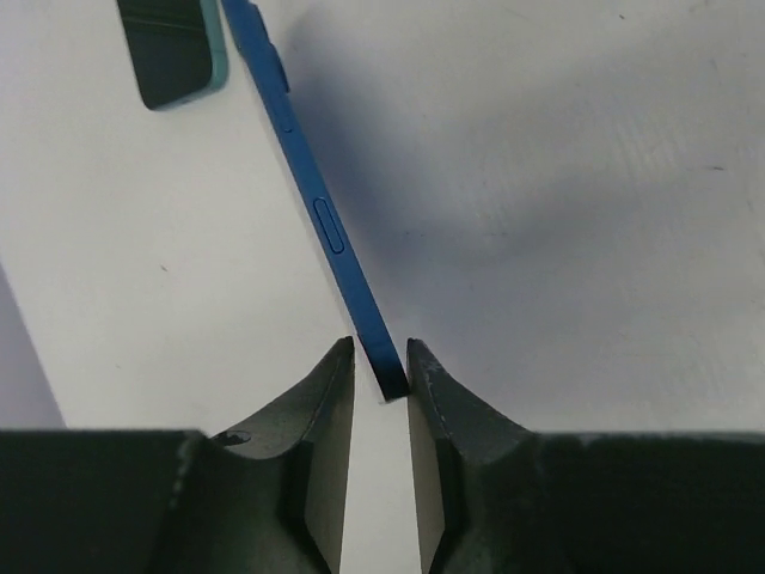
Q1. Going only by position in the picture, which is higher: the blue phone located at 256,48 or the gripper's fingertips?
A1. the blue phone located at 256,48

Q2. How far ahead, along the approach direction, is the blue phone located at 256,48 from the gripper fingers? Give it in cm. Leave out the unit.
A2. 6

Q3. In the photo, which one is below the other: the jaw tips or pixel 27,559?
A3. pixel 27,559

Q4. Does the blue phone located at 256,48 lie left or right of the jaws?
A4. left

